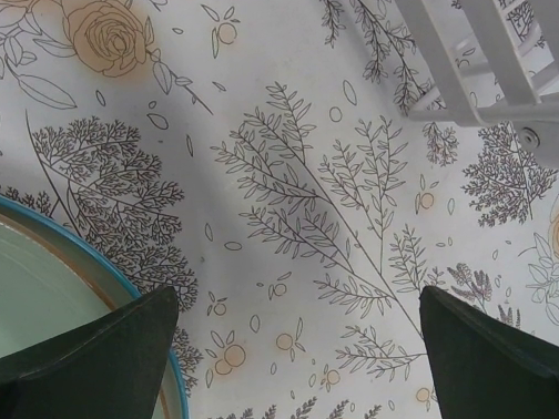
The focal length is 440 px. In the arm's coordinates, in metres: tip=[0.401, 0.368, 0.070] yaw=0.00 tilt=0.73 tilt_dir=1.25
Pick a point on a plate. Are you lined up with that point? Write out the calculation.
Plate: pixel (13, 261)
Spot straight below the gripper: (267, 263)
Offset right in the picture ≈ -0.093 m
Offset up in the picture ≈ 0.012 m
Picture right, in the arm's axes = (cos(yaw), sin(yaw)) = (cos(0.00), sin(0.00)) = (1.000, 0.000)
Picture up, in the arm's axes = (-sin(yaw), cos(yaw)) = (0.000, 1.000)
Move = offset right × picture right + offset up × picture up = -0.093 × (1.000, 0.000) + 0.012 × (0.000, 1.000) = (-0.093, 0.012) m
Target = tip + move = (0.401, 0.368) + (-0.093, 0.012) = (0.308, 0.380) m
Length of the move = √((-0.093)² + 0.012²) = 0.094 m
Lined up (within 0.02 m)? 0.094 ≥ 0.02, so no
